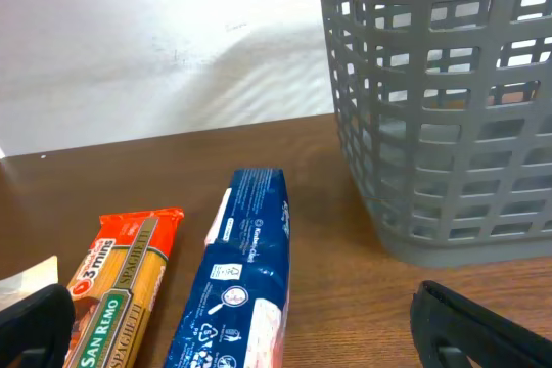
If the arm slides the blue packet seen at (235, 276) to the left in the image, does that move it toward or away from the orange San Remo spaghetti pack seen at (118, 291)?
toward
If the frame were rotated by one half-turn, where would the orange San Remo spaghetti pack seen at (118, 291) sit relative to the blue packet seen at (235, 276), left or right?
right
